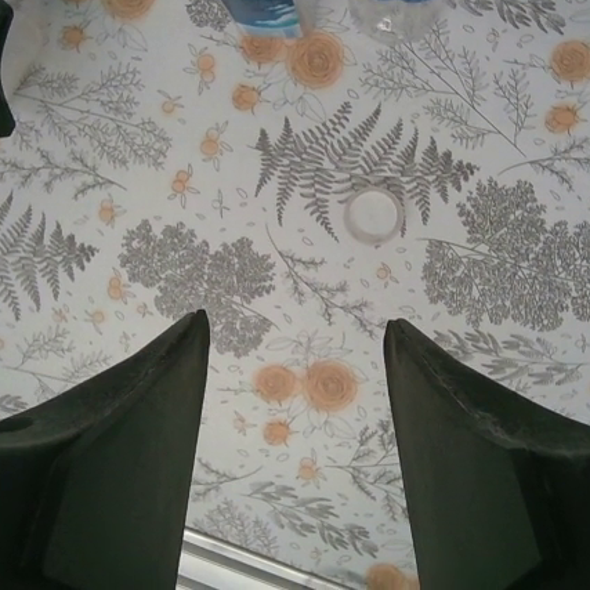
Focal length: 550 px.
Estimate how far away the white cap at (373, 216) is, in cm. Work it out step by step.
Actual size ≈ 4.1 cm
Opposite edges: (344, 216), (402, 216)
Size in pixels = 402 - 344 = 58 px
Distance from the camera = focal length · actual size / size in pixels = 550 · 4.1 / 58 = 38.9 cm
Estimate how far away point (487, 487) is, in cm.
6.7
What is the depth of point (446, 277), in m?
0.390
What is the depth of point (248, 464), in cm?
42.1
